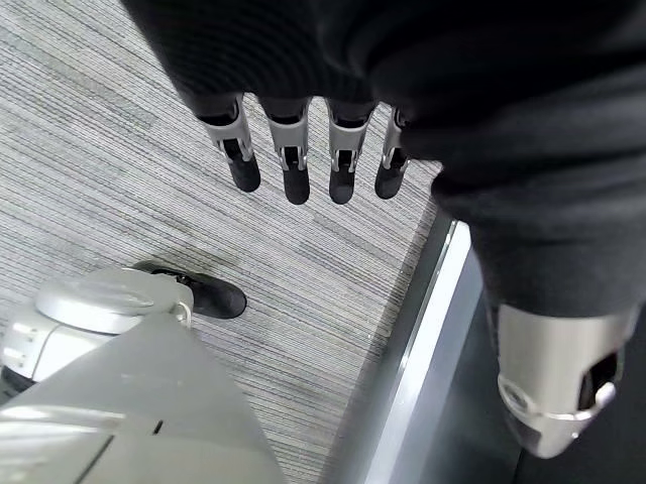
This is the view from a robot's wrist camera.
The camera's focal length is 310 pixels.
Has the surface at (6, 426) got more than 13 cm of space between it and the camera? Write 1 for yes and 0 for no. 0
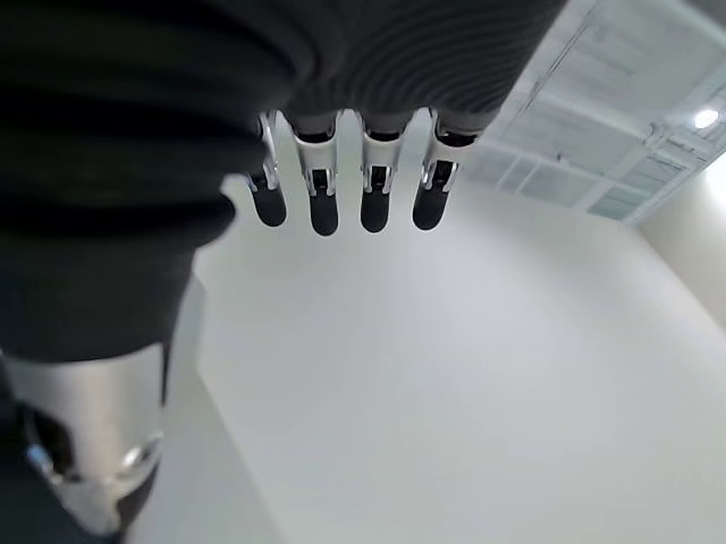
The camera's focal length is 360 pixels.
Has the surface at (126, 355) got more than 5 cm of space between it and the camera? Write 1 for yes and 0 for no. 1
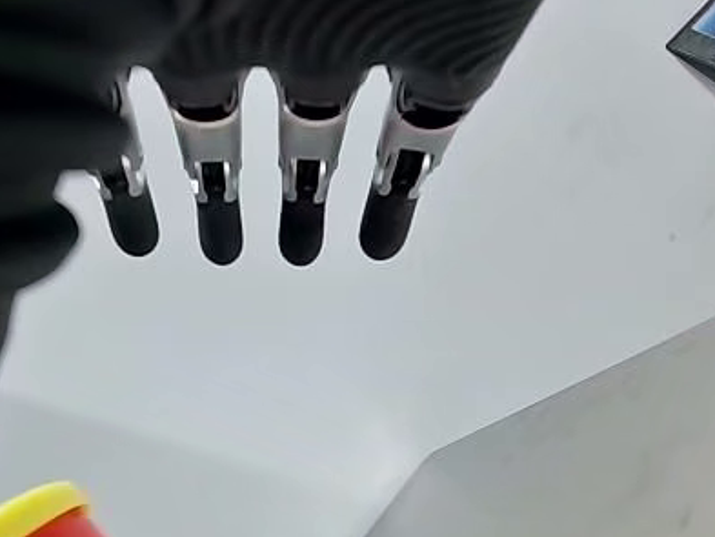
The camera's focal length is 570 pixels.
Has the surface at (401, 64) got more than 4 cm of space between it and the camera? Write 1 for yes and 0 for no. 1
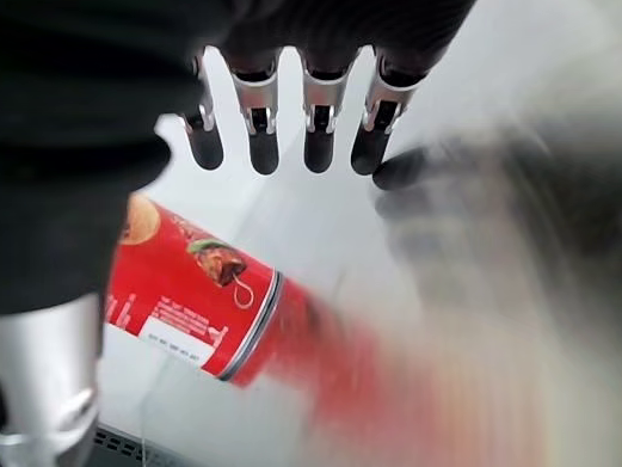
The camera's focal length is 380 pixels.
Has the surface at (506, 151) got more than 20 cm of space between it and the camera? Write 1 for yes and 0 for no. 0
